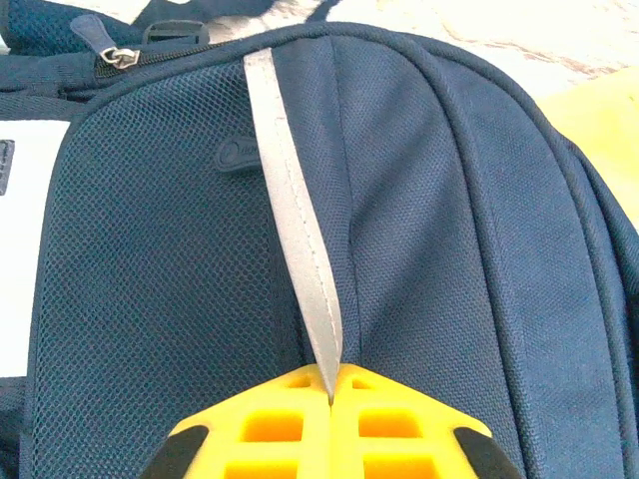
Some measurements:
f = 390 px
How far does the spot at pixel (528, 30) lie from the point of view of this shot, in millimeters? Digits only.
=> 415
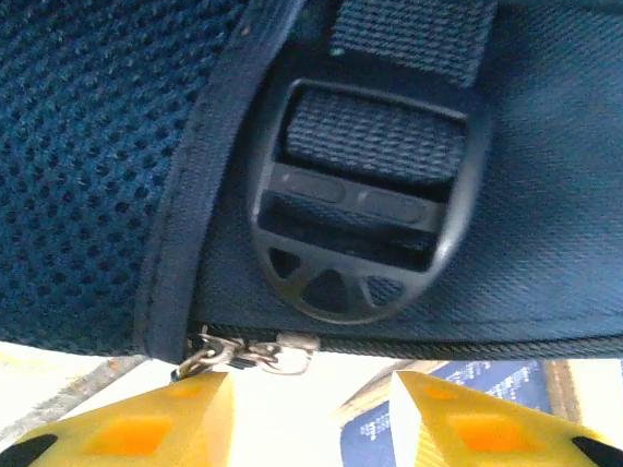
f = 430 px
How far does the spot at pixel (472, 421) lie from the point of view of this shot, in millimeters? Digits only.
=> 72
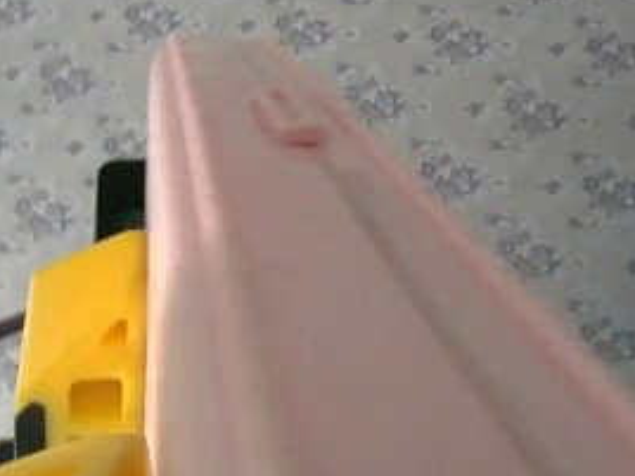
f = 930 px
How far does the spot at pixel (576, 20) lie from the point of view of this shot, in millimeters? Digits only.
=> 751
